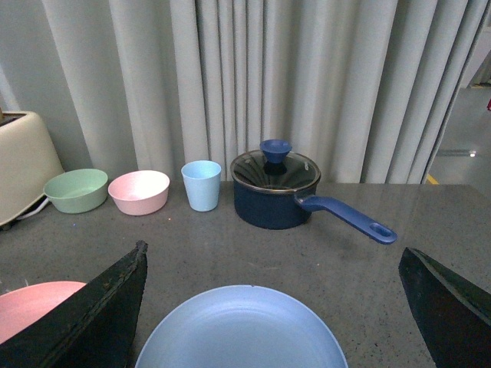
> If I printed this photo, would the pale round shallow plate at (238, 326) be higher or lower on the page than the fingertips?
lower
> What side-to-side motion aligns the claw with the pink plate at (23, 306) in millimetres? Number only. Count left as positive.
286
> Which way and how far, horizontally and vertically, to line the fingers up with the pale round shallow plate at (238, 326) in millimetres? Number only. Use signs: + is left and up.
18, -269
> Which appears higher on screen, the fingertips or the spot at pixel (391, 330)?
the fingertips
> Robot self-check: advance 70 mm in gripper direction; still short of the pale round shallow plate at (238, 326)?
yes
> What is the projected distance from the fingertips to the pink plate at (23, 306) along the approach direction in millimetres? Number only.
175
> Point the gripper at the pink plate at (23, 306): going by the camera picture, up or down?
down
